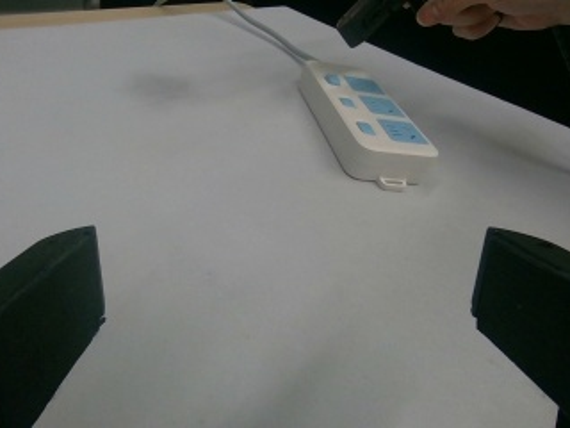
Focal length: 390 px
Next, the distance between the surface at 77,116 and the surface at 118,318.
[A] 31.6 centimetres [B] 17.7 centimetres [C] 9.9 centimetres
[B]
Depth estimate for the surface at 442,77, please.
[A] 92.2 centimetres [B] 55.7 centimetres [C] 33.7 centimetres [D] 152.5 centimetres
[B]
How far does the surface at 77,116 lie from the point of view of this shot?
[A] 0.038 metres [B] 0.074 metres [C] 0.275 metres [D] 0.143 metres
[C]
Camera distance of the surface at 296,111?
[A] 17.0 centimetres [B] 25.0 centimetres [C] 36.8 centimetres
[C]
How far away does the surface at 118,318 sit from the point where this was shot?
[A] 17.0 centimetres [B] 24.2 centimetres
[A]
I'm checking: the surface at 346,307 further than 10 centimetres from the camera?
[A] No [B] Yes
[B]
